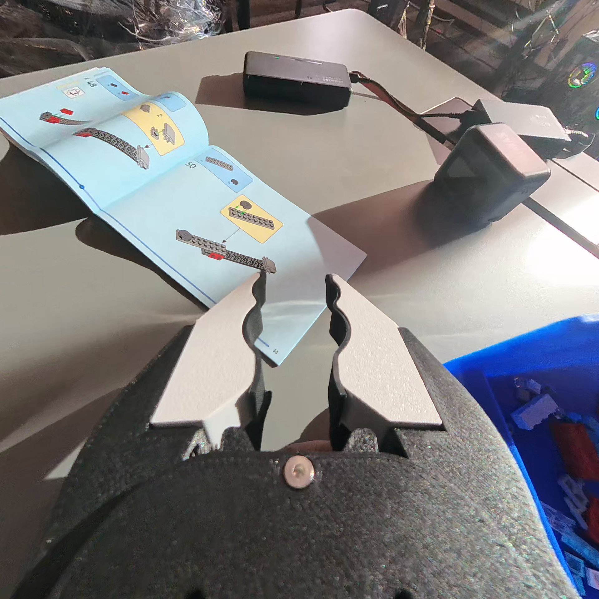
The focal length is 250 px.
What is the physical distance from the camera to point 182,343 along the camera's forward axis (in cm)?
8.6

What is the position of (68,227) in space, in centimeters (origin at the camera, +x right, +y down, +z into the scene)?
(-18.5, -5.8, 20.1)

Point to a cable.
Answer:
[399, 105]

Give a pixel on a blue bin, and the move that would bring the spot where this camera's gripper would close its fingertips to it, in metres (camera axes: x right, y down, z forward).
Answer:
[548,439], offset (0.176, 0.113, 0.024)

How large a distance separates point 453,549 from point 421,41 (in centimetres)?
184.6

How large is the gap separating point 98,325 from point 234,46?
0.409 metres

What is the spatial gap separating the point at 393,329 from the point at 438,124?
36.9 cm

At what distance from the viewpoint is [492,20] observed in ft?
6.225

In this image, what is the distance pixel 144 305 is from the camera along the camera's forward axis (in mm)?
183

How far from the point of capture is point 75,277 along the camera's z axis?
18.5 centimetres

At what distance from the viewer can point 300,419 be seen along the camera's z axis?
6.48 inches

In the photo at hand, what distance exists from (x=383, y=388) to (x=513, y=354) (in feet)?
0.341

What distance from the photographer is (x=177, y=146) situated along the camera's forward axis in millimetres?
230

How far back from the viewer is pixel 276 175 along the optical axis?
25.5 centimetres

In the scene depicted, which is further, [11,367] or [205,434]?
[11,367]

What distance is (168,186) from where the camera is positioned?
0.741 feet

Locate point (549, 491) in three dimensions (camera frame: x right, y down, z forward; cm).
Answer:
(16.2, 12.4, 16.2)

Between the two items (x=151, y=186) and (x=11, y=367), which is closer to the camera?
(x=11, y=367)

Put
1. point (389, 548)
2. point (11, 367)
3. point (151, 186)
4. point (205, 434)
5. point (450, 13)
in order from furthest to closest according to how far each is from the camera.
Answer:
point (450, 13), point (151, 186), point (11, 367), point (205, 434), point (389, 548)

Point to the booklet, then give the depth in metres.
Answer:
(181, 201), 0.222 metres
